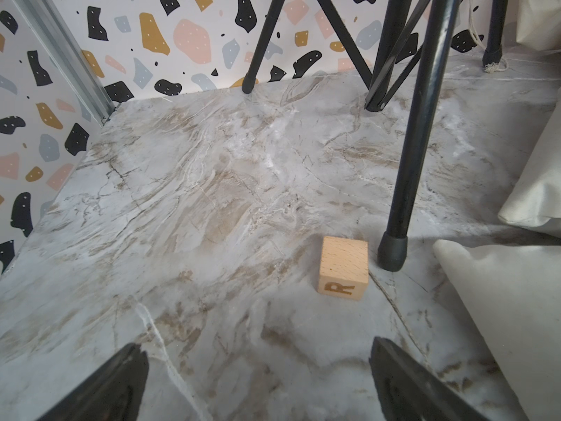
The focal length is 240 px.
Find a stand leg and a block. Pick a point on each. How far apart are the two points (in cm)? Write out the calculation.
Stand leg: pixel (392, 252), depth ≈ 16.2 cm
Block: pixel (343, 272), depth ≈ 15.2 cm
Gap across the image ≈ 3.9 cm
Depth gap = 16.2 − 15.2 = 1.0 cm
Total distance = √(gap across the image² + depth gap²) = √(3.9² + 1.0²) = 4.0 cm
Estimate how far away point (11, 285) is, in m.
0.222
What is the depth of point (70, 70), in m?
0.373
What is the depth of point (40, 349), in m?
0.181
